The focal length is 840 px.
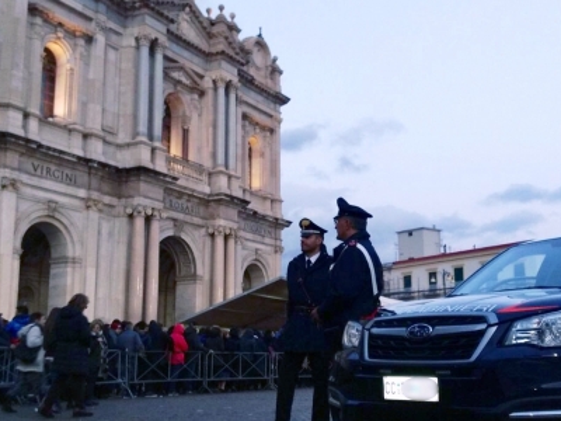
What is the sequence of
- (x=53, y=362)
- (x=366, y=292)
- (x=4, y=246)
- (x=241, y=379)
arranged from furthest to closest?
(x=4, y=246)
(x=241, y=379)
(x=53, y=362)
(x=366, y=292)

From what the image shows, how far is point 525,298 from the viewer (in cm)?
524

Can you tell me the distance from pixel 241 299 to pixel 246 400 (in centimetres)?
386

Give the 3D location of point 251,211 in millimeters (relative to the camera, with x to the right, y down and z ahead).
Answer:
(-1199, 30, 35566)

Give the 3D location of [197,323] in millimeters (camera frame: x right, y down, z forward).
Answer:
(-2031, 2763, 20758)

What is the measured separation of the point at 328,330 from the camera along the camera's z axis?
277 inches

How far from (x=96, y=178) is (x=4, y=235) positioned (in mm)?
4297

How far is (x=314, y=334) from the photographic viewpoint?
7080mm

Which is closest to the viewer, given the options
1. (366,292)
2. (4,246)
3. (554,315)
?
(554,315)

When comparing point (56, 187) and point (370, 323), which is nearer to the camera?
point (370, 323)

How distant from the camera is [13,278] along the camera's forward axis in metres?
24.3

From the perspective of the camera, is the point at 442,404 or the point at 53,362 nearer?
the point at 442,404

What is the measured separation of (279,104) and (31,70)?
602 inches

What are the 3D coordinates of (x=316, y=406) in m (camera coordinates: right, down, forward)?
(0.31, 1.67, 7.15)

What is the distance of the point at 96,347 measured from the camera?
1461 centimetres

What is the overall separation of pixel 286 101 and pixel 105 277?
1552cm

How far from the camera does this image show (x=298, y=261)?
24.8 ft

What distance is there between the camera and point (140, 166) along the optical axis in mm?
27969

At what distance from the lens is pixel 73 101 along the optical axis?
27.7m

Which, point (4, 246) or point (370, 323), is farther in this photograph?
point (4, 246)

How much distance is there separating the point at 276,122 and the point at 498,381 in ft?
114

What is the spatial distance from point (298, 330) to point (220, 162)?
86.1ft

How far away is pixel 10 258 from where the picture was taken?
79.7ft
